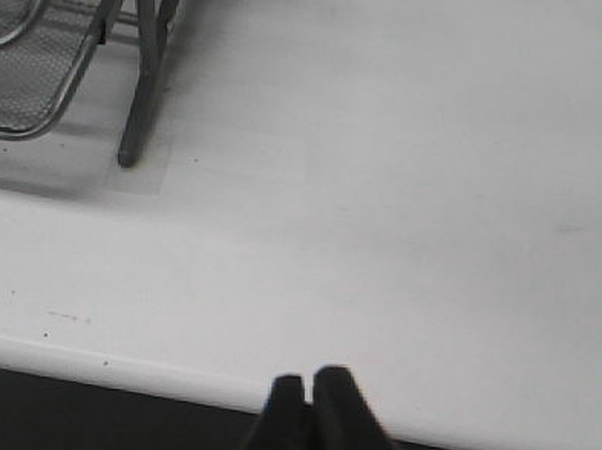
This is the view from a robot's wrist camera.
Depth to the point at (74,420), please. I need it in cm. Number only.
108.3
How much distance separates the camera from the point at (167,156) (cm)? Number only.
41.7
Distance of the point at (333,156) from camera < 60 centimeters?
Yep
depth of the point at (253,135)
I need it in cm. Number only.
43.0
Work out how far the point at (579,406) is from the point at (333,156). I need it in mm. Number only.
182
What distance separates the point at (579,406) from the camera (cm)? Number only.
36.3
